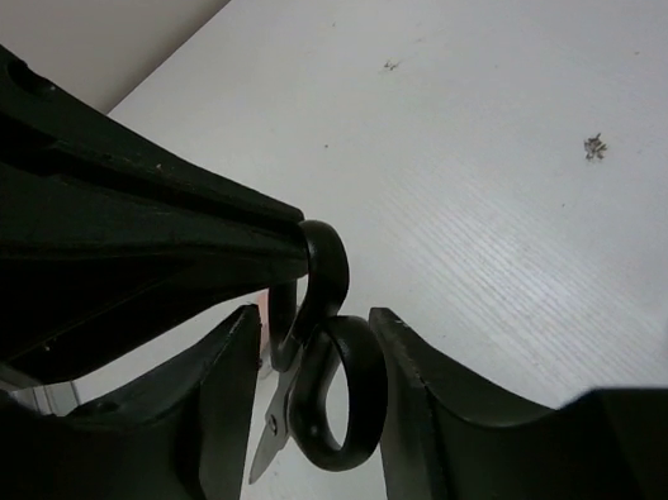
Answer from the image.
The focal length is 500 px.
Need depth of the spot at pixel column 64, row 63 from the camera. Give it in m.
Somewhere near 0.581 meters.
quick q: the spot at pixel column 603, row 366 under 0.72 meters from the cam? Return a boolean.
true
